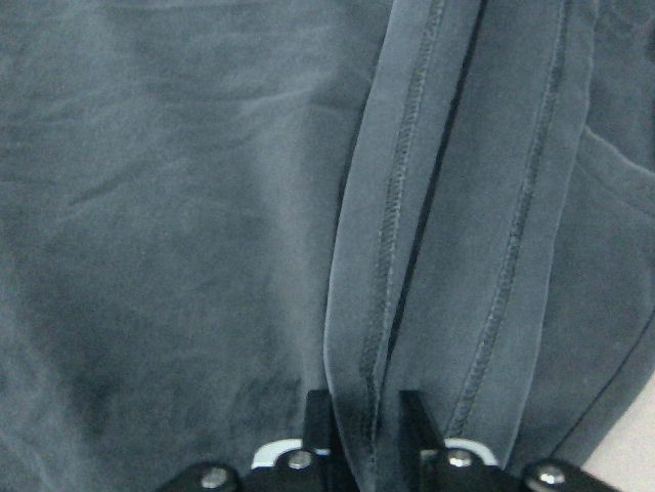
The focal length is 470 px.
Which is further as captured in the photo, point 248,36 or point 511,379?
point 248,36

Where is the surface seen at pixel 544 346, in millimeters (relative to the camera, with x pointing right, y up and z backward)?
(84, -41, -187)

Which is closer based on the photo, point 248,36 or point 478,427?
point 478,427

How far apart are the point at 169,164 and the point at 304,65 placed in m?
0.072

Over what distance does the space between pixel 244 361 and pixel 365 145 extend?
96mm

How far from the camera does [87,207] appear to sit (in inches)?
7.55

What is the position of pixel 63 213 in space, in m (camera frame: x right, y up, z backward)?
(-0.109, 0.012, -0.190)

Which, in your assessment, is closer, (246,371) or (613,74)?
(246,371)

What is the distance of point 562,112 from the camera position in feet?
0.665

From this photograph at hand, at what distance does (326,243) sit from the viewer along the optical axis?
0.184 m

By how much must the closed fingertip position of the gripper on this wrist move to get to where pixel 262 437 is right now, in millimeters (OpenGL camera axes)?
(-37, -13, -17)

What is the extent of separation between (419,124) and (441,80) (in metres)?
0.021

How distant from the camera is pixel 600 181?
20.9 centimetres

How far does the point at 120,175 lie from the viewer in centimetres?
19.5

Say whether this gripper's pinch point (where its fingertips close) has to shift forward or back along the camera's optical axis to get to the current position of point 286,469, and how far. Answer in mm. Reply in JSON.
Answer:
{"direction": "back", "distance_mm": 51}

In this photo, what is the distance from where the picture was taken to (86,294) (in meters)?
0.182

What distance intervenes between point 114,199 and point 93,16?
3.41 inches

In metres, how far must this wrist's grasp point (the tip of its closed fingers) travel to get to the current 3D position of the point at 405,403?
0.022

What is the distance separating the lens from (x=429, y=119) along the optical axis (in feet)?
0.613

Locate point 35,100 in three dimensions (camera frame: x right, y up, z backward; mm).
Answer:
(-127, 60, -200)

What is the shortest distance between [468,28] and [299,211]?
10.1 centimetres

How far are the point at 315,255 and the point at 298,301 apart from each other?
0.063 ft

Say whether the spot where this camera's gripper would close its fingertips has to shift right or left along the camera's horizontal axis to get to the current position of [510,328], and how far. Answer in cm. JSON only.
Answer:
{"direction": "right", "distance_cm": 5.6}

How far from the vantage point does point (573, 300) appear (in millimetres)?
195

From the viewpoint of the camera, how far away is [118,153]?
196mm
